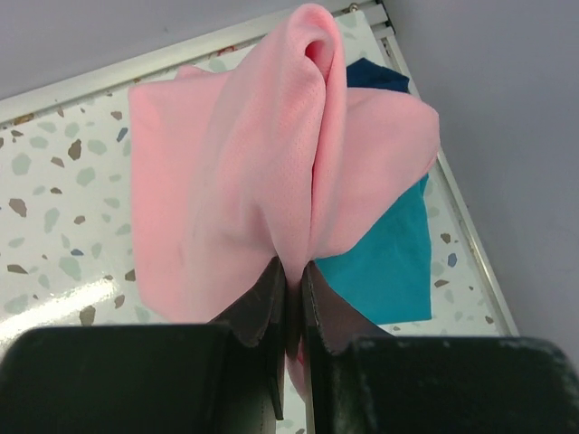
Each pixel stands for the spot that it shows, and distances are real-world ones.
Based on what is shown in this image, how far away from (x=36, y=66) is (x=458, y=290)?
49.2 cm

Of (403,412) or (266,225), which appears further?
(266,225)

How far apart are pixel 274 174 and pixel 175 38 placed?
330 mm

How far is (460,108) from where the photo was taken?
0.397 meters

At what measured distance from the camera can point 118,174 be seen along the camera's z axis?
1.153 feet

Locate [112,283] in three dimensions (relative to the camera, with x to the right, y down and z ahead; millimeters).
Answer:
(-180, 60, 346)

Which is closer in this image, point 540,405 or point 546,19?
point 540,405

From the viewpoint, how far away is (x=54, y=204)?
340mm

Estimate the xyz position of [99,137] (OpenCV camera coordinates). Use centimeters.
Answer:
(-19.5, -8.4, 34.9)

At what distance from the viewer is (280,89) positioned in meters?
0.126

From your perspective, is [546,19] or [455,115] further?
[455,115]

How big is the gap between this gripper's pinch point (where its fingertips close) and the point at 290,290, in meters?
0.027

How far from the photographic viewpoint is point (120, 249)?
1.142 ft

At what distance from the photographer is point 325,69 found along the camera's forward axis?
12.4 cm

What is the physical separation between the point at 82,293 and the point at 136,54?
249 millimetres

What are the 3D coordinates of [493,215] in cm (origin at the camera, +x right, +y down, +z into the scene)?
(23.2, -0.8, 41.6)

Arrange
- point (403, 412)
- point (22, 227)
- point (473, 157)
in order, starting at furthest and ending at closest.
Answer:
point (473, 157) → point (22, 227) → point (403, 412)

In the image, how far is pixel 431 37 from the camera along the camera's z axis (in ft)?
1.306

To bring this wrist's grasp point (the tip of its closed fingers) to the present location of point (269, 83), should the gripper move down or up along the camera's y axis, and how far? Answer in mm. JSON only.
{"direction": "up", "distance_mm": 68}

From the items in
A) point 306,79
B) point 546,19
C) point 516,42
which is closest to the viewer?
point 306,79

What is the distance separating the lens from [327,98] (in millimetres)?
125

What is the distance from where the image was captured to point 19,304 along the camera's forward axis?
0.330m

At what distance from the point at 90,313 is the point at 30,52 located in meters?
0.241

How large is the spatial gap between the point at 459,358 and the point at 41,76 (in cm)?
43.5

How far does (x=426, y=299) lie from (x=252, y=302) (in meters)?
0.267

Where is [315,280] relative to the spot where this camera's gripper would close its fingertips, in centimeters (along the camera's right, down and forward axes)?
(0.7, 0.0, -3.7)

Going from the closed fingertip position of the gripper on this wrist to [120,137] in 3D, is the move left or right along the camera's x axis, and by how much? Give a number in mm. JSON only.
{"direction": "left", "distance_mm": 175}
